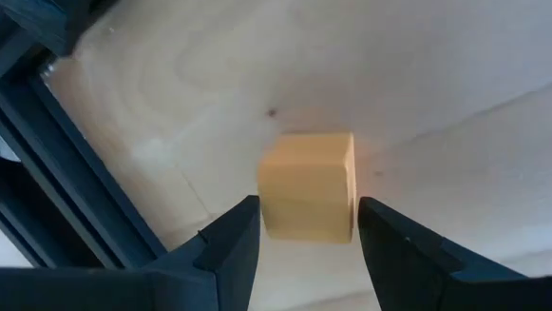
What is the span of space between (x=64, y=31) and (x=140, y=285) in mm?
105

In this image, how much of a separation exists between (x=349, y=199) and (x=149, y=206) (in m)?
0.109

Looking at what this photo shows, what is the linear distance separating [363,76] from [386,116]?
0.054 ft

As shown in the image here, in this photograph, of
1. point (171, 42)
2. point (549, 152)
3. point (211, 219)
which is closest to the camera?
point (549, 152)

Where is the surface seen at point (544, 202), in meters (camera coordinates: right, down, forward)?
(0.093, 0.016, 0.104)

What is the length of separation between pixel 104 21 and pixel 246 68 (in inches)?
2.46

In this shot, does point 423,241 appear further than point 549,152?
No

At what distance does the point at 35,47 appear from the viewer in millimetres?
123

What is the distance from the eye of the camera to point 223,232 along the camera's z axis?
3.01 inches

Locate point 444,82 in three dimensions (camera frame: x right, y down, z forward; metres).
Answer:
(0.055, -0.024, 0.099)

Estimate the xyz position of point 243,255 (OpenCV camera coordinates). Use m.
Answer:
(-0.008, 0.024, 0.075)

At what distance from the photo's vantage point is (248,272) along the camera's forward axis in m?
0.080

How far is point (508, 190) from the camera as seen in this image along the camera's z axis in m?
0.106

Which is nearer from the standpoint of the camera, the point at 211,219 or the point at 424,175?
the point at 424,175

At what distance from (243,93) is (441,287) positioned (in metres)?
0.091

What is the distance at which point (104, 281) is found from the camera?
36 mm

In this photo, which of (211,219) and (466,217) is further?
(211,219)

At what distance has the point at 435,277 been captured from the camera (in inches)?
2.33

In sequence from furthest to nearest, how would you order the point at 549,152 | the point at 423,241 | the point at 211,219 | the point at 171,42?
the point at 211,219 → the point at 171,42 → the point at 549,152 → the point at 423,241

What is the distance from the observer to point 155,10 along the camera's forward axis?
0.118 meters

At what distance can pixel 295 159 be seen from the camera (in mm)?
99

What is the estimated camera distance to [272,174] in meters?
0.098
